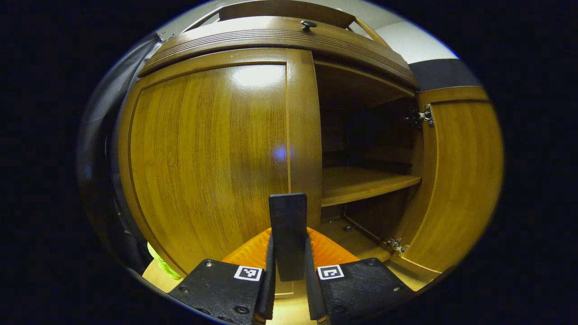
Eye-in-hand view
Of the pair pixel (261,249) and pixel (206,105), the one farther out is pixel (206,105).
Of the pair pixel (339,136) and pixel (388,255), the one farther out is pixel (339,136).
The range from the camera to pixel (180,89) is 107 mm.
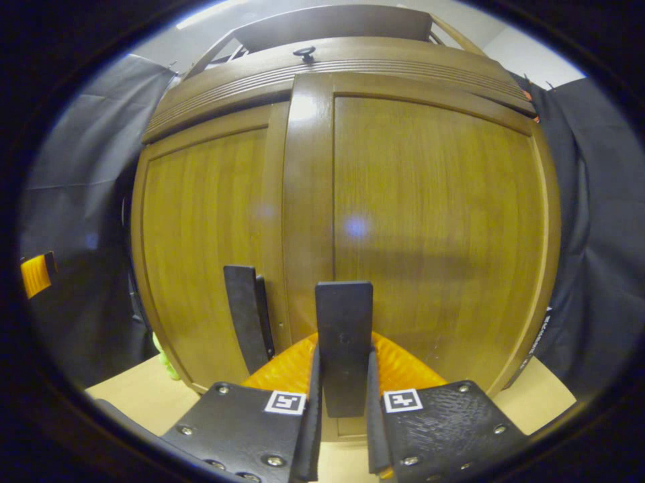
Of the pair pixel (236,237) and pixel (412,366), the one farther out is pixel (236,237).
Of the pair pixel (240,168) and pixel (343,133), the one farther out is pixel (240,168).
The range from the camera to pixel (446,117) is 133 mm.
